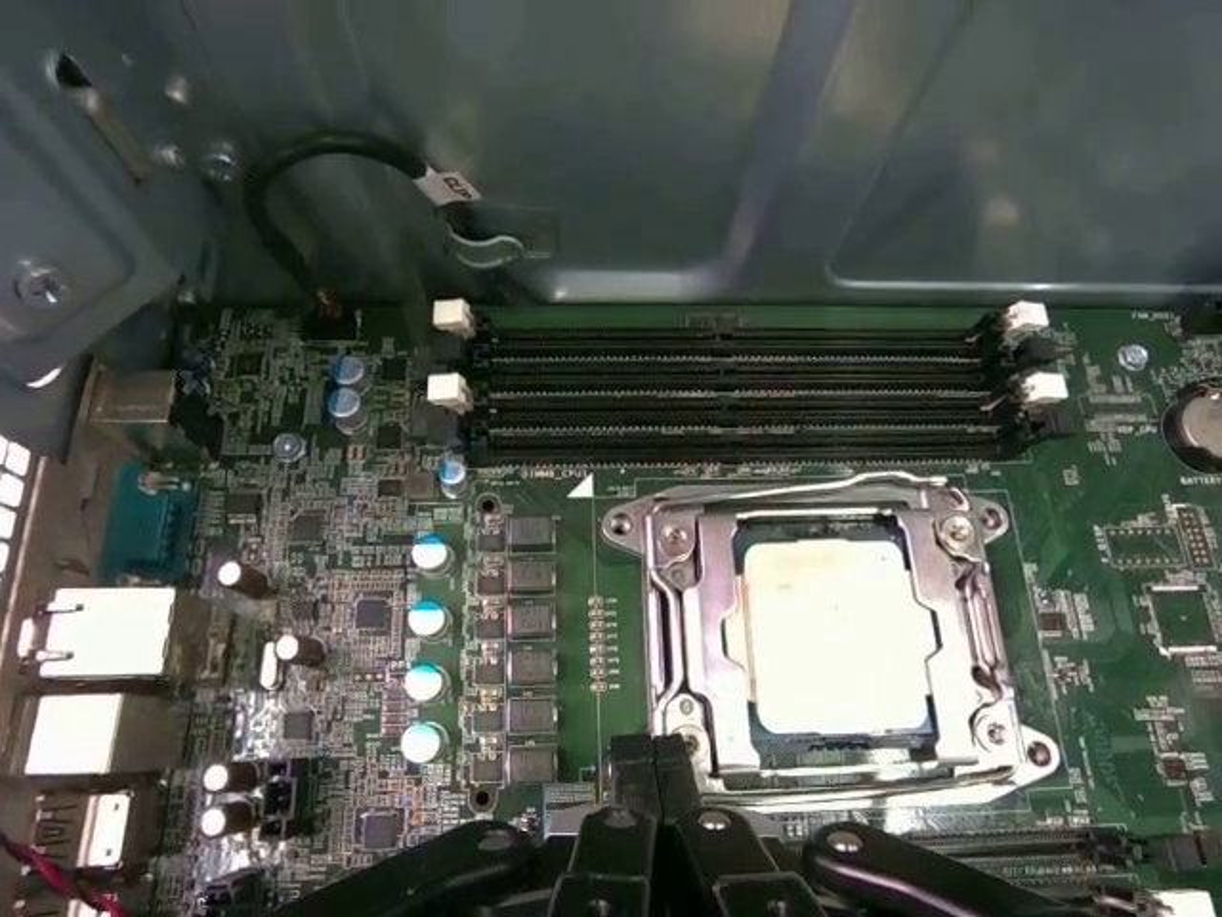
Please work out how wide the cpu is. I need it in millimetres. 48 mm
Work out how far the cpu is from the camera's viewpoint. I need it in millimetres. 171 mm
